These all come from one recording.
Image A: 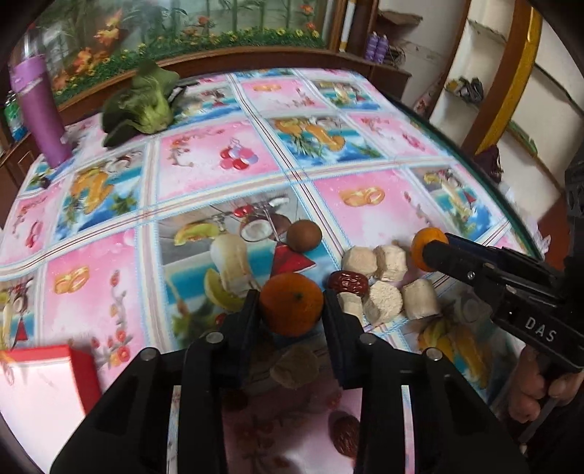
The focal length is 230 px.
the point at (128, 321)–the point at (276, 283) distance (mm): 113
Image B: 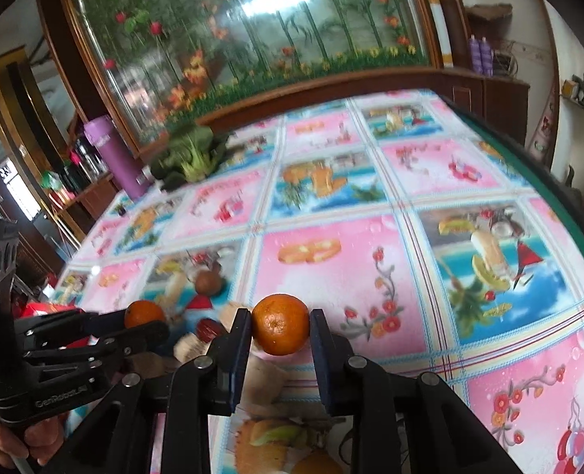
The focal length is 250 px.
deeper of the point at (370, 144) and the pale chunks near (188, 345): point at (370, 144)
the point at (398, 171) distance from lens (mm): 259
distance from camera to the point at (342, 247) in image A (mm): 174
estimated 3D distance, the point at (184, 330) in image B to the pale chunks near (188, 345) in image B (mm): 39
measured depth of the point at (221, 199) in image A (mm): 188
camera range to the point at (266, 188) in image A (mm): 200
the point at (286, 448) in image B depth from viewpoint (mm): 99
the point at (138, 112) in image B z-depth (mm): 1137
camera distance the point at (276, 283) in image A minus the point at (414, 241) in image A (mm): -37
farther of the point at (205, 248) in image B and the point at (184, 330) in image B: point at (205, 248) in image B
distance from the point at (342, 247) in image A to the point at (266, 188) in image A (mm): 86
